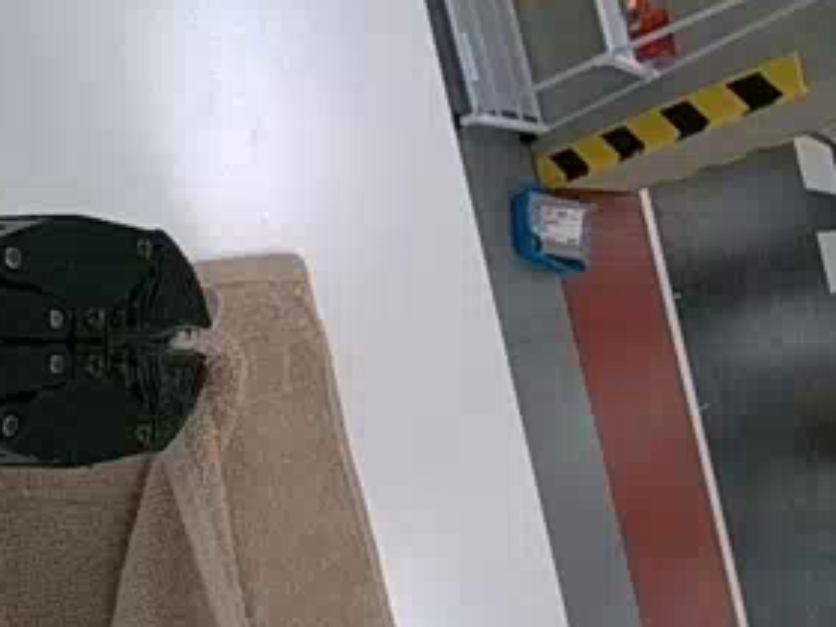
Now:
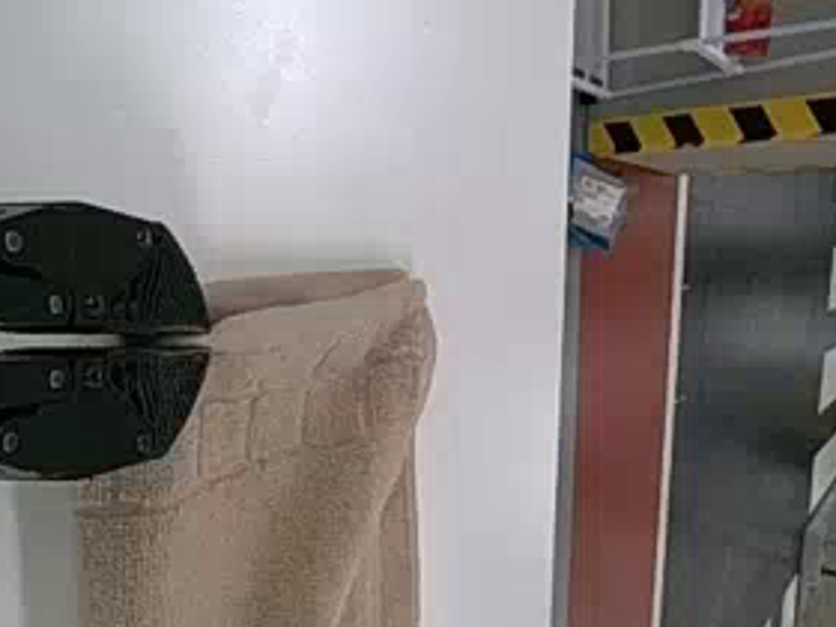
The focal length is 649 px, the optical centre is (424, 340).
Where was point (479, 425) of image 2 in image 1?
[410, 346]
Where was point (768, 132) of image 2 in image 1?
[701, 123]
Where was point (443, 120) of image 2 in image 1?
[300, 63]
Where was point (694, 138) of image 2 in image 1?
[635, 147]
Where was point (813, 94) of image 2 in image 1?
[730, 76]
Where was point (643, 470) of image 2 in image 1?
[686, 486]
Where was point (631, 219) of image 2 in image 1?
[600, 238]
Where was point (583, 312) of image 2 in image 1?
[578, 337]
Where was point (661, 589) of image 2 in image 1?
[743, 610]
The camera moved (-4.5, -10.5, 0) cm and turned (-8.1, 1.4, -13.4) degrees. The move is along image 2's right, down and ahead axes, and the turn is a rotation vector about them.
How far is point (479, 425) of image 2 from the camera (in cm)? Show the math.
Match in image 1: (410, 346)
Lens distortion: small
Corrected for the turn = (410, 346) rotated by (8.1, -1.4, 13.4) degrees = (404, 249)
Parallax in y = 249 - 425 = -176 px
Pixels from centre = 249 - 340 = -91 px
Depth = (focal length * move down - pixels from centre * move ahead) / parallax = (649 * (-10.5) - (-91) * 0) / (-176) = (-6814.5 - 0) / (-176) = -6814.5 / (-176) = 38.7 cm
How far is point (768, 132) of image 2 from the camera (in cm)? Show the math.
Match in image 1: (701, 123)
Lens distortion: small
Corrected for the turn = (701, 123) rotated by (8.1, -1.4, 13.4) degrees = (752, 93)
Parallax in y = 93 - 132 = -39 px
Pixels from centre = 93 - 340 = -247 px
Depth = (focal length * move down - pixels from centre * move ahead) / parallax = (649 * (-10.5) - (-247) * 0) / (-39) = (-6814.5 - 0) / (-39) = -6814.5 / (-39) = 174.7 cm
